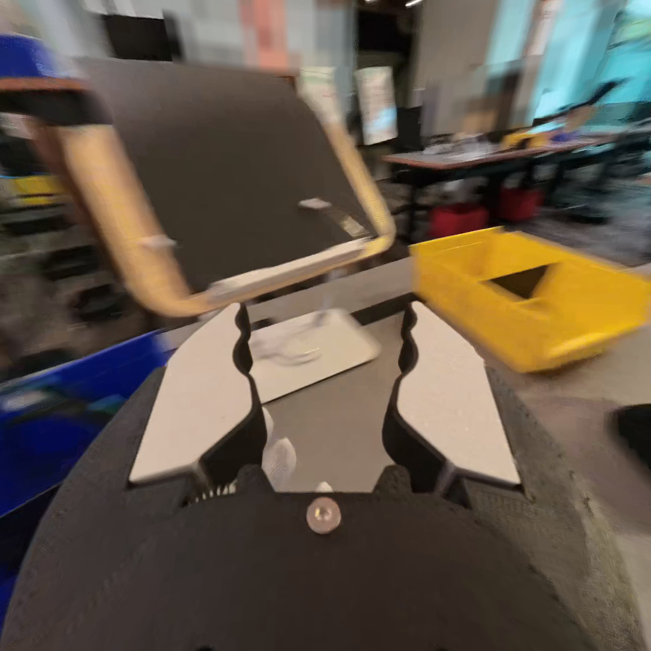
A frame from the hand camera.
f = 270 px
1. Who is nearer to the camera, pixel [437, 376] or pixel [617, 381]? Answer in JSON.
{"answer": "pixel [437, 376]"}
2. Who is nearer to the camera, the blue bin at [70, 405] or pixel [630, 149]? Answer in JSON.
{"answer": "blue bin at [70, 405]"}
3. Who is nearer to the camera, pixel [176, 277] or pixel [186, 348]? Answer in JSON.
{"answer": "pixel [186, 348]"}
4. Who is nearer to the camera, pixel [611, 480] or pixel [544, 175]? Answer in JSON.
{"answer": "pixel [611, 480]"}
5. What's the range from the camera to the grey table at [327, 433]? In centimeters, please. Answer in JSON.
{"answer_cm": 34.3}
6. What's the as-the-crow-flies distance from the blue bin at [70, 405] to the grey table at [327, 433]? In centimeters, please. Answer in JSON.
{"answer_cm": 27.1}
